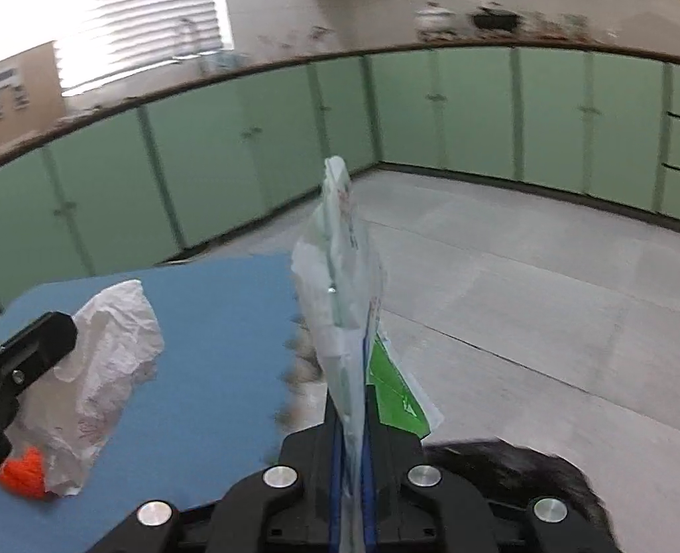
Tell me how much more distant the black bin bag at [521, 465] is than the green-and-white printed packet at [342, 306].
Roughly 31.4 cm

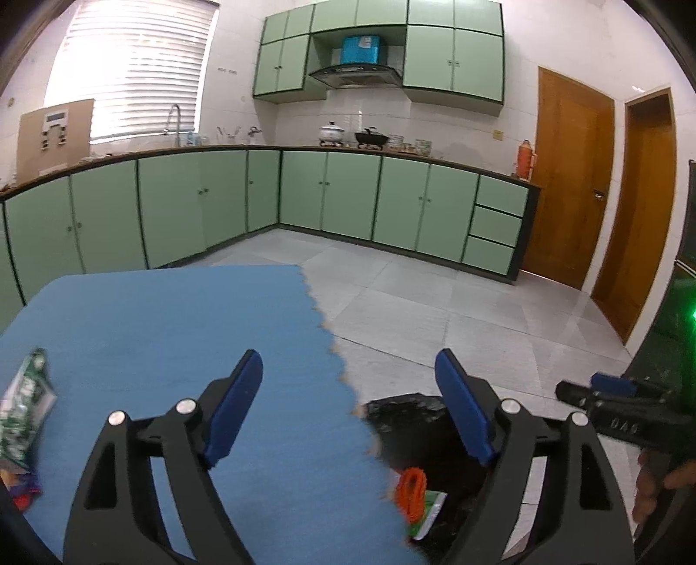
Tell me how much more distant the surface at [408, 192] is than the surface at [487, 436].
Roughly 181.9 cm

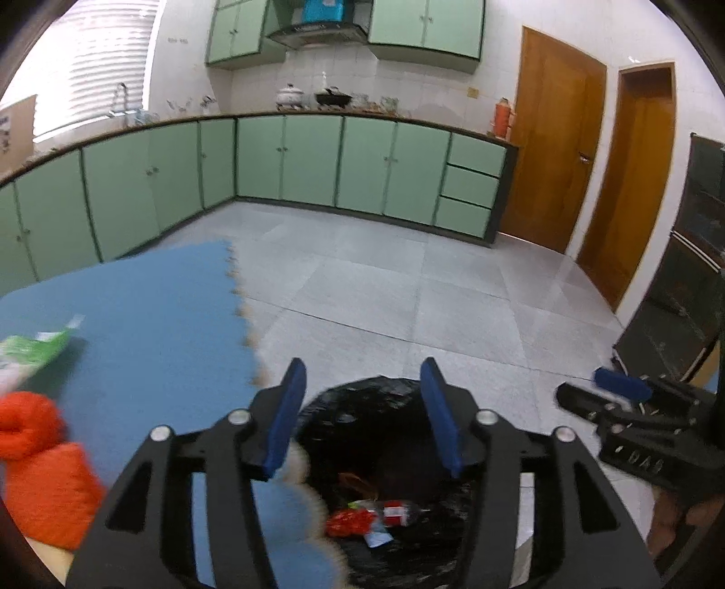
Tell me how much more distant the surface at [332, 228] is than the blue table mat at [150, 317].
Roughly 160.1 cm

